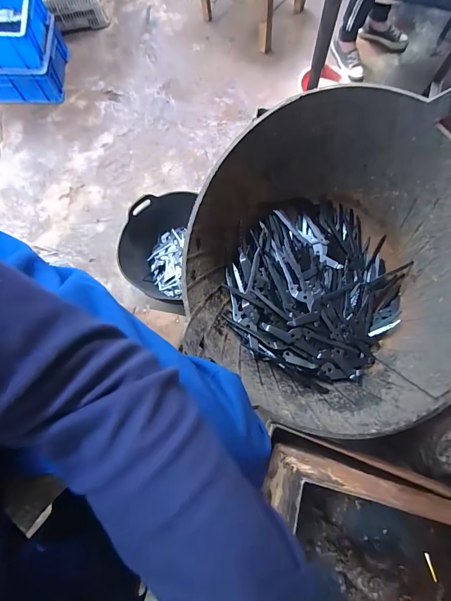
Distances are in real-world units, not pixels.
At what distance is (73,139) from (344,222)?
1.496m

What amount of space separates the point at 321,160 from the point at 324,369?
12.96 inches

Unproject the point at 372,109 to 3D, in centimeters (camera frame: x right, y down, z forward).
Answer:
(19.4, -24.9, 39.2)

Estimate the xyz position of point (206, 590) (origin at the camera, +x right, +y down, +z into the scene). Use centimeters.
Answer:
(-0.7, 12.7, 13.2)

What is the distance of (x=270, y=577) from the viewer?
132mm

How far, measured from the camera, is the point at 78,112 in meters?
1.628

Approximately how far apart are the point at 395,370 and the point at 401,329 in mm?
82

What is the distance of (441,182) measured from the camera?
412 mm

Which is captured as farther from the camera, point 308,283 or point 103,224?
point 103,224

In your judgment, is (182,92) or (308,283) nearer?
(308,283)

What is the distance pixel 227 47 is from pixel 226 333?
1846mm

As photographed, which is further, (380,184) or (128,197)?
(128,197)

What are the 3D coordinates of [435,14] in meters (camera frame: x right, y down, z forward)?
(1.162, -1.563, 1.636)

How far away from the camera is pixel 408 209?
19.09 inches

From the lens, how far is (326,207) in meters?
0.561

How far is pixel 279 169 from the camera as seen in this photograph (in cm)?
49.5

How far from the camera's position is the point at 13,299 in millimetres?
151

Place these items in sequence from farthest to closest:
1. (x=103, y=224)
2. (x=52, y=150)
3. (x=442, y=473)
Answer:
(x=52, y=150) > (x=103, y=224) > (x=442, y=473)

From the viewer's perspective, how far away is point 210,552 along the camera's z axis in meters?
0.137

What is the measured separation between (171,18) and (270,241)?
197.4cm

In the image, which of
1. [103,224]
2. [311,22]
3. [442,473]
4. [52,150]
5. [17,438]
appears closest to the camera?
[17,438]

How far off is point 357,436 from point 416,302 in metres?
0.261

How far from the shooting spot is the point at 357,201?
0.542 meters
